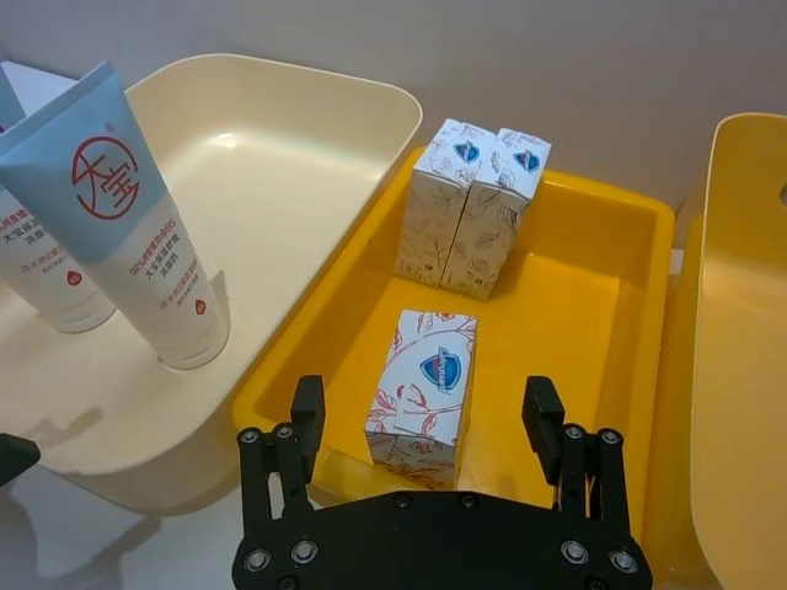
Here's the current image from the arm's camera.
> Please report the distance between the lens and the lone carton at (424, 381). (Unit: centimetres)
19.2 cm
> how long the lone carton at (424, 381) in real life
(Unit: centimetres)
6.9 cm
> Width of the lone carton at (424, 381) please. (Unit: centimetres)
3.5 cm
